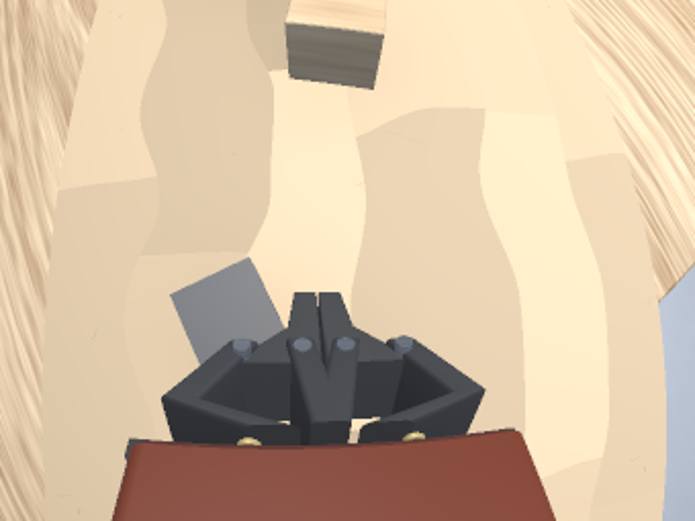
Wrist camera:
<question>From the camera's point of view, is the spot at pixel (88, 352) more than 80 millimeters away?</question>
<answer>yes</answer>
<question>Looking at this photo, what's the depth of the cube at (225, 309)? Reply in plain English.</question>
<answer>About 130 millimeters from the camera.</answer>
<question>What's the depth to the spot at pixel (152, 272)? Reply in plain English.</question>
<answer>It's roughly 157 millimeters from the lens.</answer>
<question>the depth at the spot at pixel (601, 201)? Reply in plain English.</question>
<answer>That's 179 millimeters.</answer>
